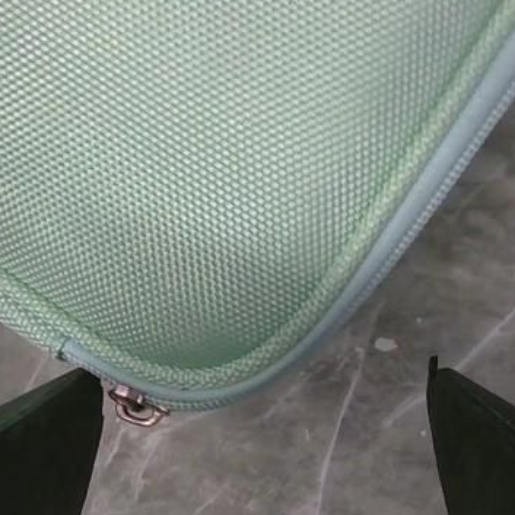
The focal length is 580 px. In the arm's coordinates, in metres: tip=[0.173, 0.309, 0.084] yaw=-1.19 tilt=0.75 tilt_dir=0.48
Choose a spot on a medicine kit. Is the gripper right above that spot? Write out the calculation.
Medicine kit: at (172, 137)
Going straight down, the gripper lands at: (264, 380)
Gap right in the picture: about -0.013 m
Gap up in the picture: about 0.056 m
Picture right, in the arm's axes = (cos(yaw), sin(yaw)) = (cos(-1.19), sin(-1.19)) = (0.372, -0.928)
Picture up, in the arm's axes = (-sin(yaw), cos(yaw)) = (0.928, 0.372)
Move = gap right * picture right + gap up * picture up = -0.013 * (0.372, -0.928) + 0.056 * (0.928, 0.372) = (0.047, 0.033) m
New position = tip + move = (0.173, 0.309) + (0.047, 0.033) = (0.220, 0.342) m
Length of the move = sqrt(0.047^2 + 0.033^2) = 0.057 m
Lined up (within 0.02 m)? 0.057 >= 0.02, so no
